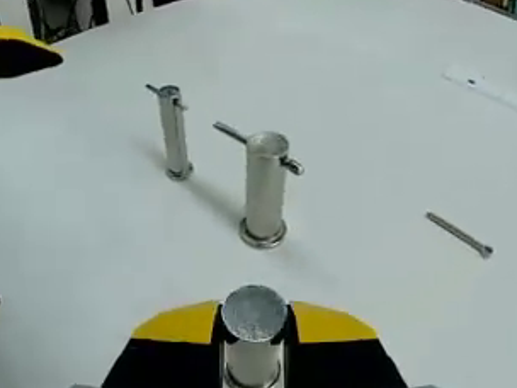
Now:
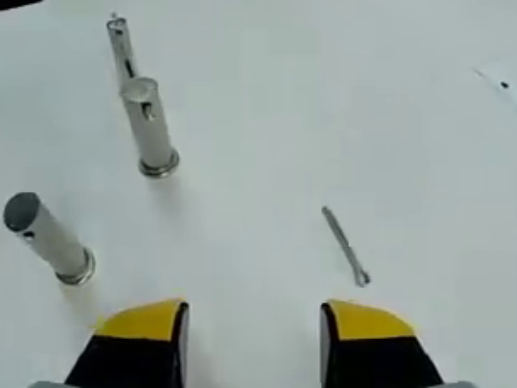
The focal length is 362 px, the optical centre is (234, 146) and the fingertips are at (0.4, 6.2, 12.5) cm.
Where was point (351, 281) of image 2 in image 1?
[479, 257]
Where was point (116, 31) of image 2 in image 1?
[171, 99]
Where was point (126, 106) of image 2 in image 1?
[251, 165]
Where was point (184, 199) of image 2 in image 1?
[309, 256]
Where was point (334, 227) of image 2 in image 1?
[442, 224]
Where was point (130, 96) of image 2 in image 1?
[263, 152]
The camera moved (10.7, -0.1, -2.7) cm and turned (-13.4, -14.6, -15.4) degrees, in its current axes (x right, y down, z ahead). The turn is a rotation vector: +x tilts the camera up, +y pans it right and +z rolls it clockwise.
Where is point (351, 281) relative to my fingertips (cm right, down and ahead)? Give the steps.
In image 1: (479, 257)
Lens distortion: too large to triangulate
Depth ≈ 17.9 cm
Right of the camera ≈ 6.3 cm
Down from the camera ≈ 7.3 cm
From the fingertips = (right, down, depth) − fingertips = (6.3, 7.3, 17.9) − (0.4, 6.2, 12.5) = (5.9, 1.1, 5.4) cm
Would the fingertips close on that exact spot? no
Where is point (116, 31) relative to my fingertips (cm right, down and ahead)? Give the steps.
In image 1: (171, 99)
Lens distortion: significant, but it mostly cancels in the depth
Without the rotation = (171, 99) rotated by (13.4, 14.6, 15.4) degrees = (290, 6)
Parallax in x = 290 − 116 = 174 px
Pixels from centre = 290 − 234 = 56 px
Depth = (focal length × move right − pixels from centre × move ahead) / parallax = (362 × 10.7 − 56 × (-2.7)) / 174 = (3873.4 − (-151.2)) / 174 = 4024.6 / 174 = 23.1 cm
Right of the camera ≈ -8.2 cm
Down from the camera ≈ -7.9 cm
From the fingertips = (right, down, depth) − fingertips = (-8.2, -7.9, 23.1) − (0.4, 6.2, 12.5) = (-8.6, -14.1, 10.6) cm
Would the fingertips close on that exact spot? no
